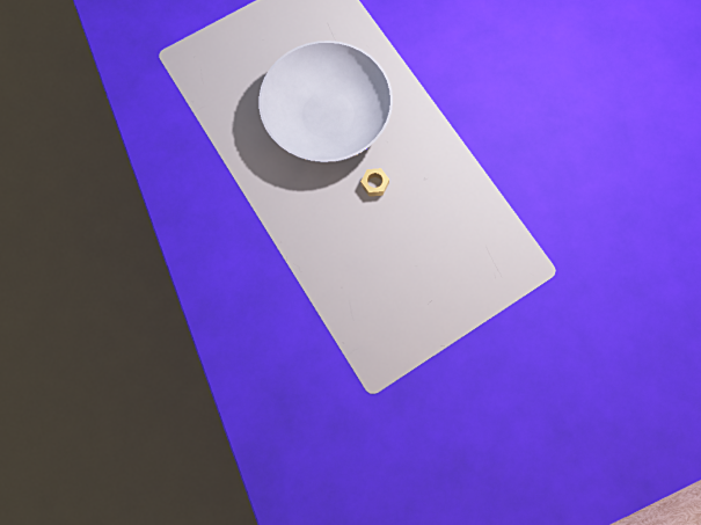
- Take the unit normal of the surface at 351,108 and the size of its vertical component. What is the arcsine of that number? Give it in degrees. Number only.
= 88
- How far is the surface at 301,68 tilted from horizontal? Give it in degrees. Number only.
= 47
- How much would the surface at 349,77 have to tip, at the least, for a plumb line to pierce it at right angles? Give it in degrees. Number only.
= 37
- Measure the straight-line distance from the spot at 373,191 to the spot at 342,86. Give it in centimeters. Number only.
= 16.4
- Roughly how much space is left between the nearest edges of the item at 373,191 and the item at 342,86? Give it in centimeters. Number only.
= 2.5
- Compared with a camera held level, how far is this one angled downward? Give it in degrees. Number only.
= 76
